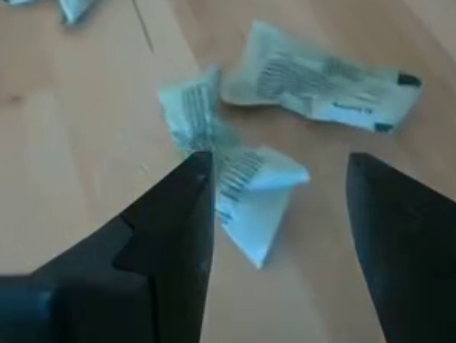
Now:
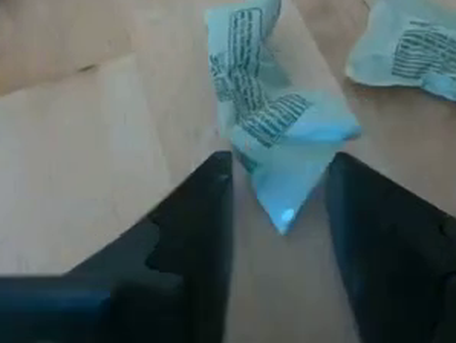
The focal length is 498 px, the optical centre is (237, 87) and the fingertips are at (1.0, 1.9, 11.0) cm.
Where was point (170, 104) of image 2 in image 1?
[84, 127]
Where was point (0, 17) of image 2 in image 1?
out of view
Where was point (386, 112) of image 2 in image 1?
[251, 125]
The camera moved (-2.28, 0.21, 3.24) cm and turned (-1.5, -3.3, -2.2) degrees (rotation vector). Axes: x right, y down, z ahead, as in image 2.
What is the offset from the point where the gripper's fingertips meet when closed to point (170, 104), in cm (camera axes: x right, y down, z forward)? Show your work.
Same point in image 1: (84, 127)
Lens distortion: small
Corrected for the turn = (84, 127) rotated by (1.5, 3.3, 2.2) degrees = (114, 108)
Parallax in x = 114 - 170 = -56 px
Pixels from centre = 114 - 237 = -123 px
Depth = (focal length × move right - pixels from centre × move ahead) / parallax = (498 × (-2.28) - (-123) × 3.24) / (-56) = (-1135.44 - (-398.52)) / (-56) = -736.92 / (-56) = 13.2 cm
Right of the camera = (x - centre x) × depth / focal length = (170 - 237) × 13.2 / 498 = -1.8 cm
Down from the camera = (y - centre y) × depth / focal length = (104 - 87) × 13.2 / 498 = 0.5 cm
Offset = (right, down, depth) - fingertips = (-1.8, 0.5, 13.2) - (1.0, 1.9, 11.0) = (-2.8, -1.4, 2.2) cm
Between the fingers? no
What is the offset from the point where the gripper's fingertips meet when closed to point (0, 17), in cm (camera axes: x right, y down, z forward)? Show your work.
Same point in image 1: out of view, so can't triangulate
Estimated depth ≈ 14.0 cm
Right of the camera = (x - centre x) × depth / focal length = (0 - 237) × 14.0 / 498 = -6.7 cm
Down from the camera = (y - centre y) × depth / focal length = (17 - 87) × 14.0 / 498 = -2.0 cm
Offset = (right, down, depth) - fingertips = (-6.7, -2.0, 14.0) - (1.0, 1.9, 11.0) = (-7.7, -3.9, 3.0) cm
Between the fingers? no
